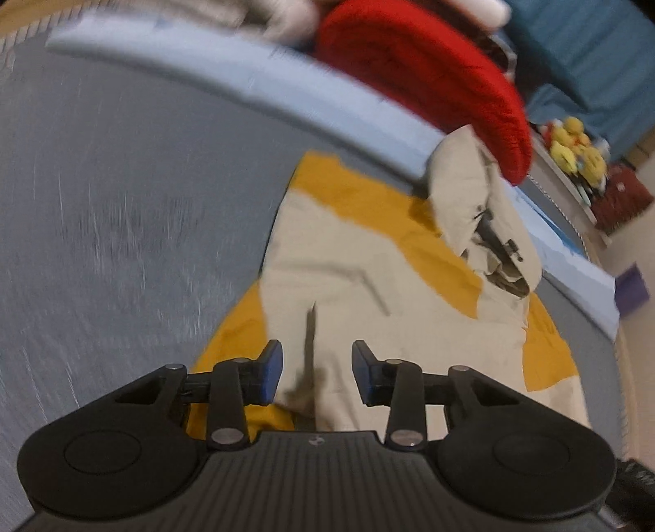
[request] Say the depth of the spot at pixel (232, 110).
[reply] About 39.4 cm.
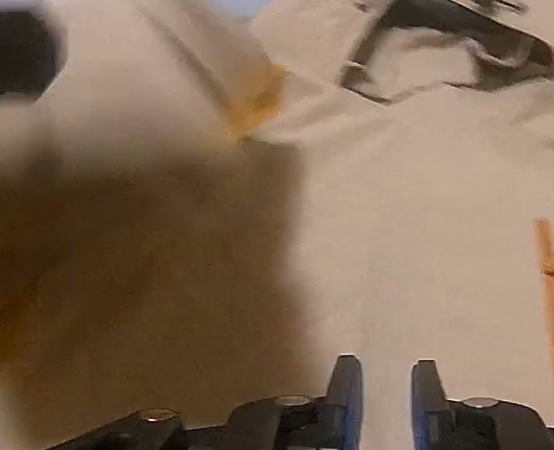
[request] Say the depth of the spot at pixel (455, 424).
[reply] About 9.6 cm.
